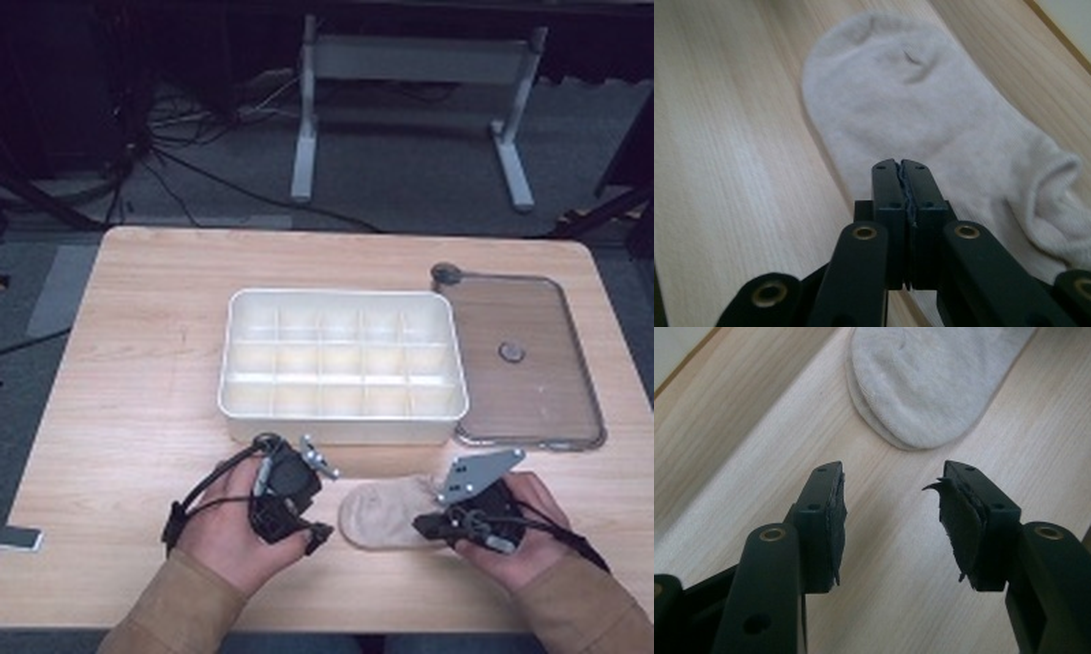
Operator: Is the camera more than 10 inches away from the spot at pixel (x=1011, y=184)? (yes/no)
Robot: no
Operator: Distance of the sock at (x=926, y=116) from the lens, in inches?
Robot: 5.4 inches
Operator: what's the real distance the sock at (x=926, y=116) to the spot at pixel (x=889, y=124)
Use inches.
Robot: 0.7 inches
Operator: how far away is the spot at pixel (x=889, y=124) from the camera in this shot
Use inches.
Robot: 5.4 inches
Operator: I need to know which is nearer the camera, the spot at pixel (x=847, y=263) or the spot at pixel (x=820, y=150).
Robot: the spot at pixel (x=847, y=263)
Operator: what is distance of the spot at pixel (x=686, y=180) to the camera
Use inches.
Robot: 5.3 inches
